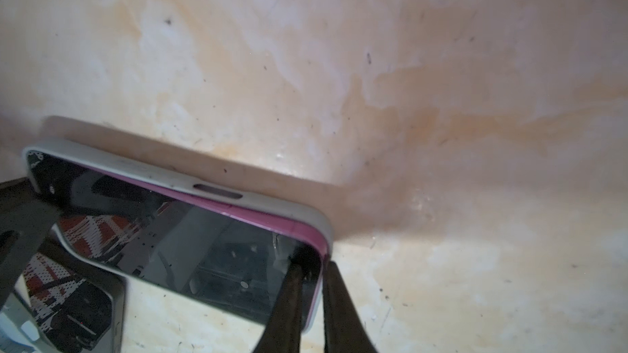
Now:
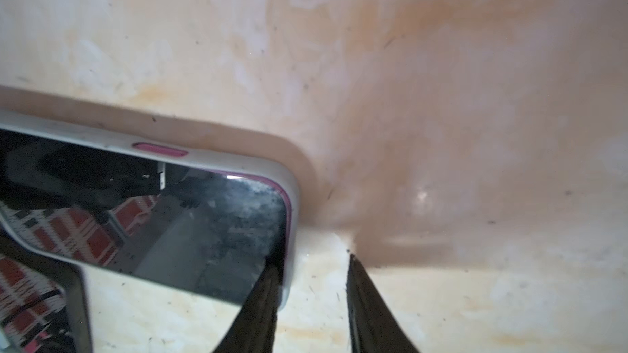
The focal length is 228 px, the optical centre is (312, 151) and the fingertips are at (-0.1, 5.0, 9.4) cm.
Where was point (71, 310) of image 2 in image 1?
[114, 314]
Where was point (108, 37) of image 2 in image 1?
[197, 104]
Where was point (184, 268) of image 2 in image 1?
[220, 291]
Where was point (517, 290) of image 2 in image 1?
[522, 334]
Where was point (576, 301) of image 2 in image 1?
[571, 347]
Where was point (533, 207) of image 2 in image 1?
[543, 273]
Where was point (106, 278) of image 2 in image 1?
[148, 290]
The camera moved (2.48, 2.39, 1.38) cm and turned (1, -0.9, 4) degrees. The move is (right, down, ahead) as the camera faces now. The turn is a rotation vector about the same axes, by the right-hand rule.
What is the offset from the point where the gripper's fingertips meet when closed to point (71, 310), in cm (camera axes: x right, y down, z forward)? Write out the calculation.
Same point in image 1: (114, 314)
Lens distortion: small
With the camera's turn undone = (114, 314) rotated by (-1, 0.9, -4) degrees = (130, 331)
Shift in x = 130 − 71 = 59 px
Pixels from centre = 130 − 312 = -182 px
Depth = (focal length × move right − pixels from centre × move ahead) ÷ shift = (228 × 2.48 − (-182) × 1.38) ÷ 59 = (565.44 − (-251.16)) ÷ 59 = 816.6 ÷ 59 = 13.8 cm
Right of the camera ≈ -14.6 cm
Down from the camera ≈ 9.0 cm
From the fingertips = (right, down, depth) − fingertips = (-14.6, 9.0, 13.8) − (-0.1, 5.0, 9.4) = (-14.5, 4.0, 4.4) cm
Would the fingertips close on that exact spot? no
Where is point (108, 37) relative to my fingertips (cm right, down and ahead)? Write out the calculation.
Same point in image 1: (197, 104)
Lens distortion: small
With the camera's turn undone = (197, 104) rotated by (-1, 0.9, -4) degrees = (199, 116)
Shift in x = 199 − 108 = 91 px
Pixels from centre = 199 − 312 = -113 px
Depth = (focal length × move right − pixels from centre × move ahead) ÷ shift = (228 × 2.48 − (-113) × 1.38) ÷ 91 = (565.44 − (-155.94)) ÷ 91 = 721.38 ÷ 91 = 7.9 cm
Right of the camera ≈ -7.1 cm
Down from the camera ≈ -3.7 cm
From the fingertips = (right, down, depth) − fingertips = (-7.1, -3.7, 7.9) − (-0.1, 5.0, 9.4) = (-7.0, -8.7, -1.5) cm
Would the fingertips close on that exact spot? no
